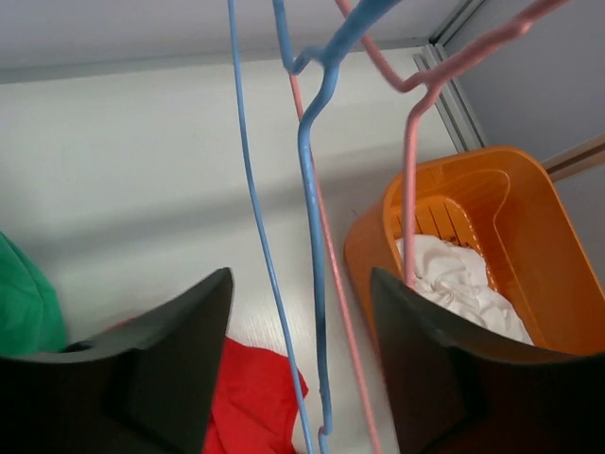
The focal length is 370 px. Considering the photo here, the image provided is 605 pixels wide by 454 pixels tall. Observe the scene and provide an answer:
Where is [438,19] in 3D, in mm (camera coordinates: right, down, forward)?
(259, -413, 711)

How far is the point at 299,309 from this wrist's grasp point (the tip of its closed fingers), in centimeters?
38.0

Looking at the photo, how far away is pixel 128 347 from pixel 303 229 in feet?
1.584

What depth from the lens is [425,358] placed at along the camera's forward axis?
8.5 centimetres

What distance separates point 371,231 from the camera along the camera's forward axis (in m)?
0.448

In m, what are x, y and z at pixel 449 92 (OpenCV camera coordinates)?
(0.279, -0.270, 0.708)

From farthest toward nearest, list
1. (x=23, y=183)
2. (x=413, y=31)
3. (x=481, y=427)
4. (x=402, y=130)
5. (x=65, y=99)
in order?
1. (x=413, y=31)
2. (x=402, y=130)
3. (x=65, y=99)
4. (x=23, y=183)
5. (x=481, y=427)

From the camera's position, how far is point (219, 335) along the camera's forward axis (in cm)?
12.9

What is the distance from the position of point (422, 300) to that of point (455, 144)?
665 millimetres

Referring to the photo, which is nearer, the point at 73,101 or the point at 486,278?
the point at 73,101

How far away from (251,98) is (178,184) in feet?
0.613

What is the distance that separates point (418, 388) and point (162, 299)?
434mm

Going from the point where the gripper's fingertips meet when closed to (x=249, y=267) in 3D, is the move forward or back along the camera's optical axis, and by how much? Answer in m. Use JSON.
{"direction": "forward", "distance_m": 0.363}

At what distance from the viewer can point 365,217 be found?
0.483 meters

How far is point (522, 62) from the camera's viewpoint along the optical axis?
63.8 centimetres

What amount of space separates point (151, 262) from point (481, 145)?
62.6 cm

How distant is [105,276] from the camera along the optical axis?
0.455m

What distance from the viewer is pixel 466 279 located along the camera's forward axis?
0.548 m

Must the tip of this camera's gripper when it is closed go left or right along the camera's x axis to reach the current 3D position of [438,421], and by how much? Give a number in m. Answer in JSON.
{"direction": "right", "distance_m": 0.030}

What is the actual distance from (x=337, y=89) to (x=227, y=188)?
0.275 metres

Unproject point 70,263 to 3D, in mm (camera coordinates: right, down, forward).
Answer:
(-285, 37, 447)

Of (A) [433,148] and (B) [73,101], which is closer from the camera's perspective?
(B) [73,101]

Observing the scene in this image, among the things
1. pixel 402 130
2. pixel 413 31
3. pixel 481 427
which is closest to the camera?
pixel 481 427

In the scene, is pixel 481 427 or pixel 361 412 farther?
pixel 361 412

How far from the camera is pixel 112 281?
456mm

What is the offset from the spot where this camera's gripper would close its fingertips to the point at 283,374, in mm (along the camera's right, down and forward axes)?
(-25, 162, 320)

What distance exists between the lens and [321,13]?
0.587 metres
